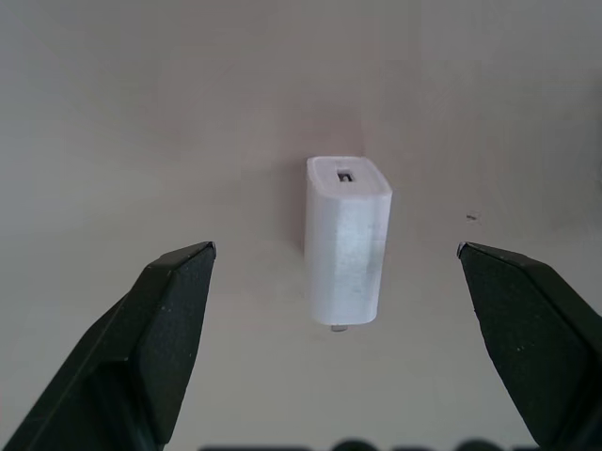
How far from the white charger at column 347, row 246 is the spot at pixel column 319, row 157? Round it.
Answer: Approx. 4 centimeters
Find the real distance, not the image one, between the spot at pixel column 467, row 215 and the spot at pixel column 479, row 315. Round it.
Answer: Approx. 7 centimeters
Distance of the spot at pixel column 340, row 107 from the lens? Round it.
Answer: Approx. 13 centimeters
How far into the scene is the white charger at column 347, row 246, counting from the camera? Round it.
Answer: Approx. 12 centimeters
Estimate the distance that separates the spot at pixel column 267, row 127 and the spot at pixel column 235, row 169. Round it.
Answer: Approx. 2 centimeters
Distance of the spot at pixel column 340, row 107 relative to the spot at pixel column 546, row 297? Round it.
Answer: Approx. 9 centimeters
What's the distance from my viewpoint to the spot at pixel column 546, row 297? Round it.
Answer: Approx. 7 centimeters
